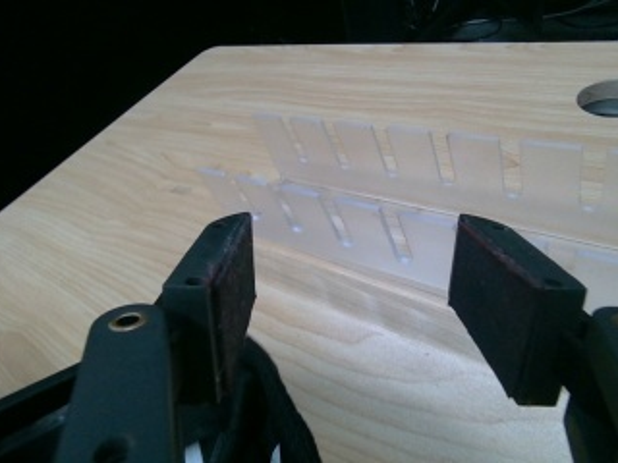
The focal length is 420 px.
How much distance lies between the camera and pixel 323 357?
23.8 centimetres

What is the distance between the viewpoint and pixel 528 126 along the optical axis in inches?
12.39

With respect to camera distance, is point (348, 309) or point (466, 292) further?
point (348, 309)

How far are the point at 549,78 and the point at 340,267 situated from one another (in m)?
0.246

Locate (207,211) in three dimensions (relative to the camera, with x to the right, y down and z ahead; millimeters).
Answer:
(-87, -18, 366)

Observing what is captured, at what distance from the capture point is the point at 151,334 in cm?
6.8

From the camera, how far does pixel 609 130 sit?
287 mm

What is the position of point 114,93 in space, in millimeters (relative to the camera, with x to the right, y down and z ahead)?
(-408, -291, 891)

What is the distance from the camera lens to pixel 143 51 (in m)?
0.926

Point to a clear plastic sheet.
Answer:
(452, 184)

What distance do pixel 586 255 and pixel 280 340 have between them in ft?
0.548

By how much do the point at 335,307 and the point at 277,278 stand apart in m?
0.051

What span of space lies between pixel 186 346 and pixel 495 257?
6.4cm

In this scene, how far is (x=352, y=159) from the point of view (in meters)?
0.290

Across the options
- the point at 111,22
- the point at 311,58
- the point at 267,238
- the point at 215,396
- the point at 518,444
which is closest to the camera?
the point at 215,396

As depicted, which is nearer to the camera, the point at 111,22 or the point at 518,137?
the point at 518,137

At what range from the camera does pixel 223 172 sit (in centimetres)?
27.3

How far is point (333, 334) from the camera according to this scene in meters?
0.246
